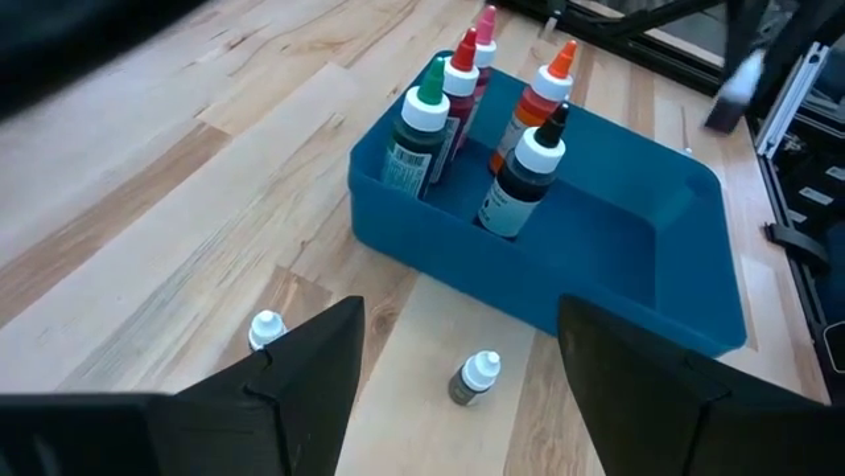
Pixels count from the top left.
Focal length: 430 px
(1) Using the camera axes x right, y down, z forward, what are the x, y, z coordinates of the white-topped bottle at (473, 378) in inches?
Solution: 1.0, 2.9, 9.1
